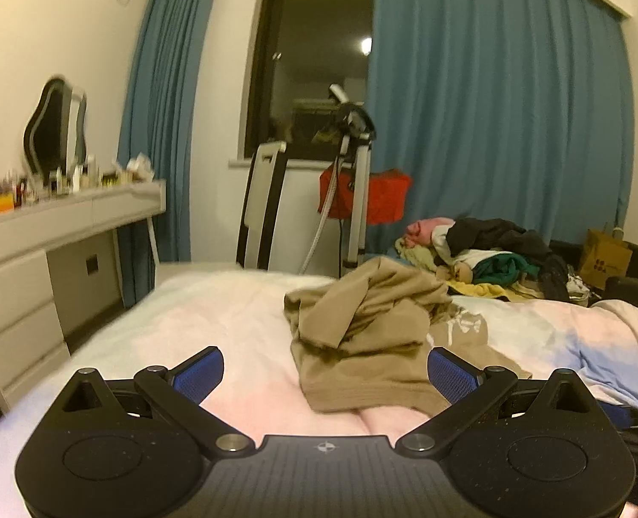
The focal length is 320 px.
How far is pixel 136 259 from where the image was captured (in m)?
1.657

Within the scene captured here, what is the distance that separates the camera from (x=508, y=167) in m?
1.365

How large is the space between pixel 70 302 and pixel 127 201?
648 mm

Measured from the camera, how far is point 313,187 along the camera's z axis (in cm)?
159.7

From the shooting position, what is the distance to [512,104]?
49.97 inches

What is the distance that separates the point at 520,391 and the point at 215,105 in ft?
6.042

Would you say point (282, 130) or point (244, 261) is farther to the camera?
point (282, 130)

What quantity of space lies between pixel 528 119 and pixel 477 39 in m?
0.494

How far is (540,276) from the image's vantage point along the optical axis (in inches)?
41.79

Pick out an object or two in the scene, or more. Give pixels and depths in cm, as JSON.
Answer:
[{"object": "tan shirt", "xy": [366, 330], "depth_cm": 32.3}]

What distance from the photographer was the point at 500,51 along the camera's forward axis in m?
1.195

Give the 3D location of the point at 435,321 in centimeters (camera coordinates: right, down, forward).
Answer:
(14.7, 7.8, 37.9)

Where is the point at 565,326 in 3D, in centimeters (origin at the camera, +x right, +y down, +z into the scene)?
(46.4, 12.1, 45.5)

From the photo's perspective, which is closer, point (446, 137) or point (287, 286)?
point (287, 286)

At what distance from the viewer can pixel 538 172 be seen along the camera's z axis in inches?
52.40

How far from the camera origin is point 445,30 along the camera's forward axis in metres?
1.199

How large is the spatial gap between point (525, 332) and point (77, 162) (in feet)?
5.884

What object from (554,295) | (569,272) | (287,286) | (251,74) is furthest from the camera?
(251,74)
